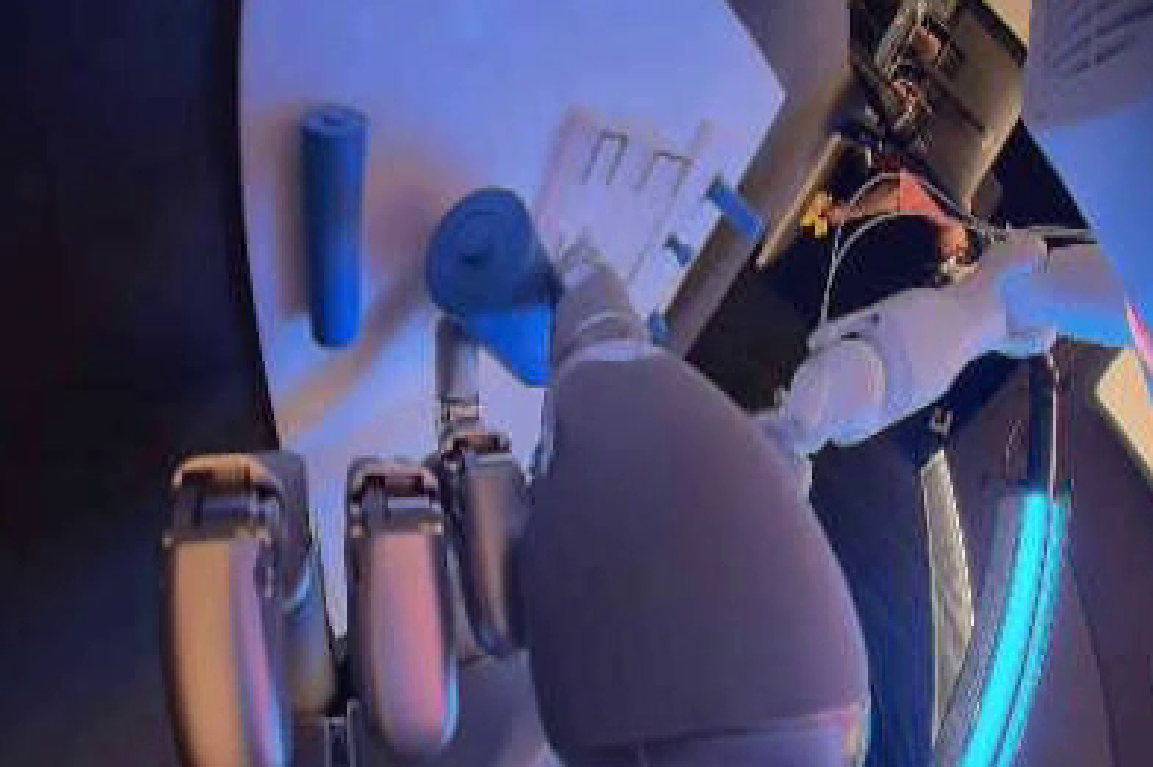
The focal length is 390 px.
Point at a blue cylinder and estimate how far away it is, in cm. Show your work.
Position in the image: (330, 224)
Endpoints: (333, 107), (333, 348)
Size in the image = 348 − 107 = 241 px
Real size ≈ 4.8 cm
Distance from the camera = focal length × real size ÷ size in the image = 390 × 4.8 ÷ 241 = 7.8 cm
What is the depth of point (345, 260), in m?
0.082
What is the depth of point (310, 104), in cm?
6.7
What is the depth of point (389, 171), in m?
0.094
